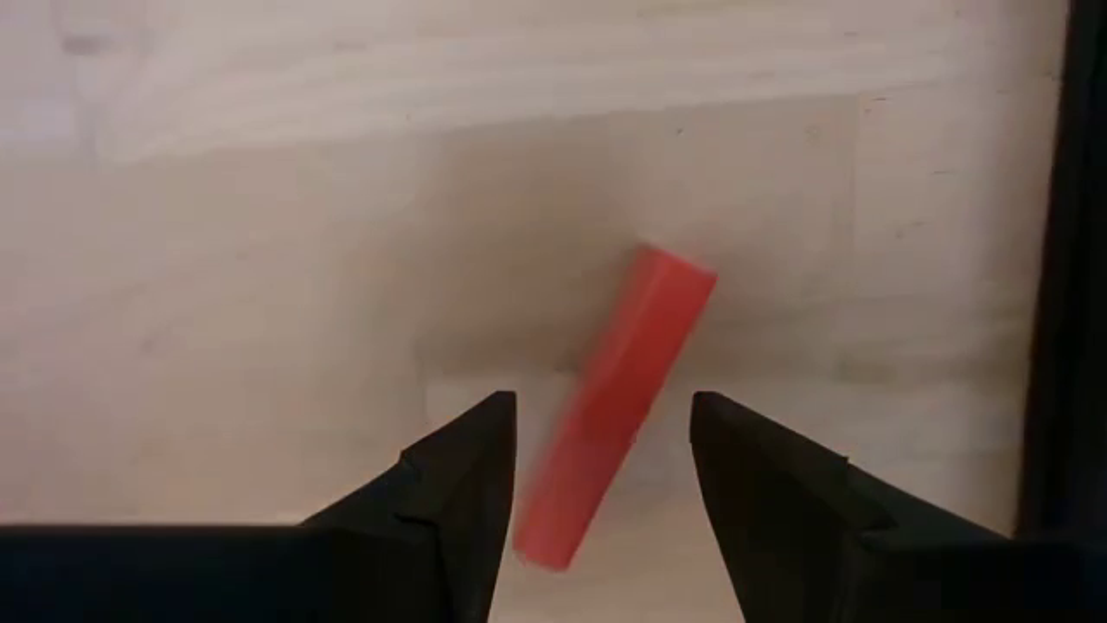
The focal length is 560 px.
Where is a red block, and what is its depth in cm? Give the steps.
Pixel: (670, 284)
Edge pixels: (539, 563), (681, 260)
Span in the image = √((681 - 539)² + (563 - 260)²) = 335 px
True span ≈ 7.8 cm
Distance from the camera = focal length · true span / span in the image = 560 · 7.8 / 335 = 13.0 cm
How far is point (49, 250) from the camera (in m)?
0.131
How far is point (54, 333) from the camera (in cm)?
13.6
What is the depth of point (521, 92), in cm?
12.2
